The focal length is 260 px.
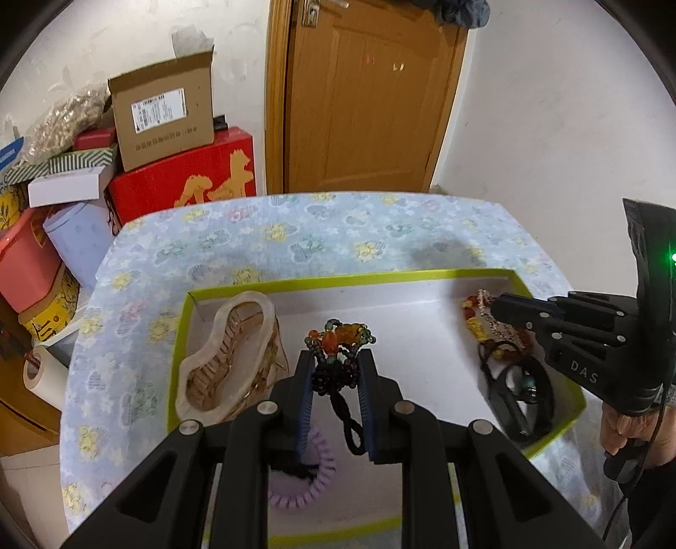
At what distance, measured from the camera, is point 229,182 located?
24.44 inches

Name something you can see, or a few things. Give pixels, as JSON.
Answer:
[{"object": "beaded necklace", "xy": [338, 342]}]

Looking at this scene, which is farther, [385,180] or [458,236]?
[385,180]

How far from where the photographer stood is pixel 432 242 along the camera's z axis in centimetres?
27.1

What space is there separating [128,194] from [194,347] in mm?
567

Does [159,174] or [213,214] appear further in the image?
[159,174]

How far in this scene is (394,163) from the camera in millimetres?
1073

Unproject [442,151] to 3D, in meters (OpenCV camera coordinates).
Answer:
(0.585, -0.747, 1.176)

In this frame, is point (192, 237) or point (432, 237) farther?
point (432, 237)

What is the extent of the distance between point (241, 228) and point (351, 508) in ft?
0.859

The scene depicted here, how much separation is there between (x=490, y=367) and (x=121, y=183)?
0.736 meters

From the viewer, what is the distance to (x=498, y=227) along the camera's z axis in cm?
32.2

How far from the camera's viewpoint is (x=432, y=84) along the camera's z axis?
81.8 cm

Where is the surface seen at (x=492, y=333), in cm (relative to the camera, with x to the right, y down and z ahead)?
(12.9, 3.6, 18.2)

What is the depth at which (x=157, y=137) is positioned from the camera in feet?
1.379

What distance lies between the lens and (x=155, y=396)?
133 millimetres

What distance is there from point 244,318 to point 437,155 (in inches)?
54.76

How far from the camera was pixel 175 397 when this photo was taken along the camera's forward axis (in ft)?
0.364
